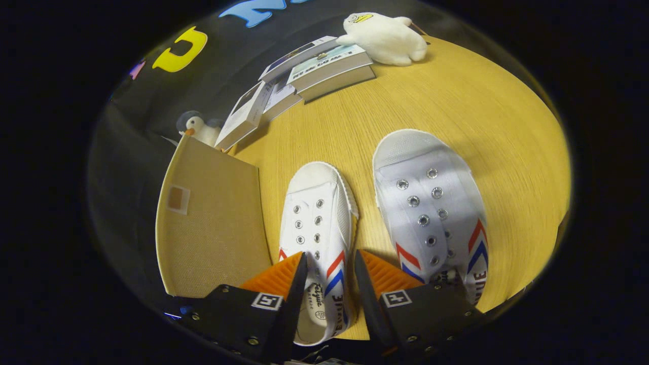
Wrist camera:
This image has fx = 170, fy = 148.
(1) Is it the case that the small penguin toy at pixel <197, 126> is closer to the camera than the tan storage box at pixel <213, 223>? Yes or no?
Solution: No
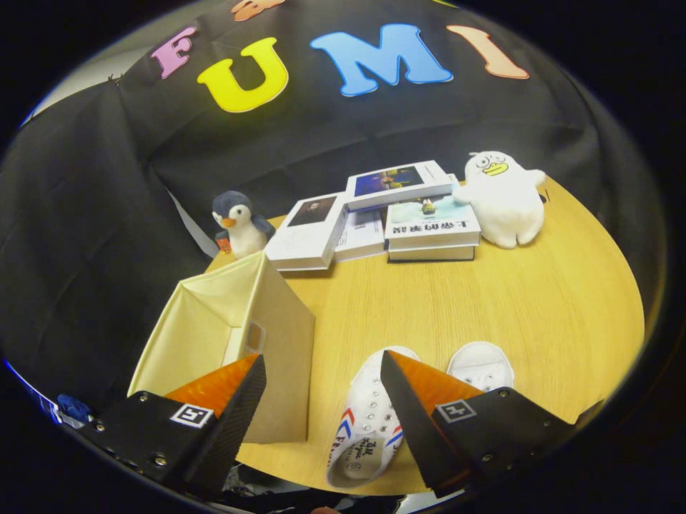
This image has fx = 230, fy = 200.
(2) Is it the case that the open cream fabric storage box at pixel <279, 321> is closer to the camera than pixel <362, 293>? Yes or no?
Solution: Yes
